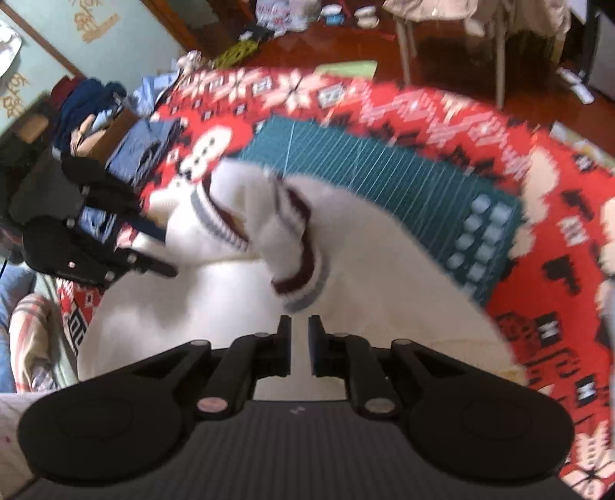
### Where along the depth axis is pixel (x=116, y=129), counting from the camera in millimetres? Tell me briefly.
Around 1105 mm.

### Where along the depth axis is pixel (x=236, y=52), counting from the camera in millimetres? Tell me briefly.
Around 1498 mm.

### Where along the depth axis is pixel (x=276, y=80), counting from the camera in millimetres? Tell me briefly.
Around 371 mm.

